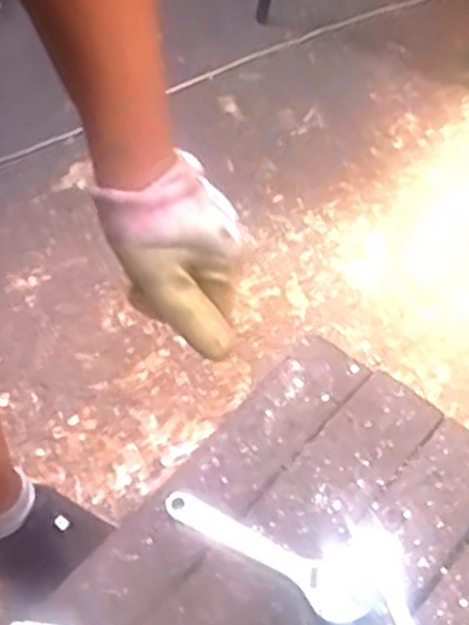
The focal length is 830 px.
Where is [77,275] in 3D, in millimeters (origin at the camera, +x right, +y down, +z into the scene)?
(-227, -54, 1237)

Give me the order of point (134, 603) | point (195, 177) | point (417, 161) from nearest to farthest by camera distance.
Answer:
point (195, 177) < point (134, 603) < point (417, 161)

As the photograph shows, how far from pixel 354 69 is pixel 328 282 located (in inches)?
16.27

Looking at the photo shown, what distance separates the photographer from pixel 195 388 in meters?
1.13

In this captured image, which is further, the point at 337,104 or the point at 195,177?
the point at 337,104

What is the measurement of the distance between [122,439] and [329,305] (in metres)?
0.34

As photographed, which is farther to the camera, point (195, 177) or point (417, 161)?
point (417, 161)

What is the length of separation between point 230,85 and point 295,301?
1.367ft

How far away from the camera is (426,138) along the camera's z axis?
1274mm

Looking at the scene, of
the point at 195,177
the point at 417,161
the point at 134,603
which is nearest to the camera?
the point at 195,177

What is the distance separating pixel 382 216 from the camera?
47.98 inches

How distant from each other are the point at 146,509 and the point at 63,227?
2.171ft

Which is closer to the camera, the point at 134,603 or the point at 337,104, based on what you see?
the point at 134,603

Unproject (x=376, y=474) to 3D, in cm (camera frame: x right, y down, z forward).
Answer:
(12.8, 14.6, 73.2)

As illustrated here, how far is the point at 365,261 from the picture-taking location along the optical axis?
1173mm

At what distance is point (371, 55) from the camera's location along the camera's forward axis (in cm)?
138.3

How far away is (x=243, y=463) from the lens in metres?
0.75

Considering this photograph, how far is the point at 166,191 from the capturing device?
0.51 metres

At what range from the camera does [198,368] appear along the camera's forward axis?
3.733ft

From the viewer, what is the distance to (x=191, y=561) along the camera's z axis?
0.69 m

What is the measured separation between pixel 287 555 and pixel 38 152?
0.88m

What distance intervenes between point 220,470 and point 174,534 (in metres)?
0.07

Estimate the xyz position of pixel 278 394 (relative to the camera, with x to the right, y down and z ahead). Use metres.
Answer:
(0.043, 0.079, 0.788)
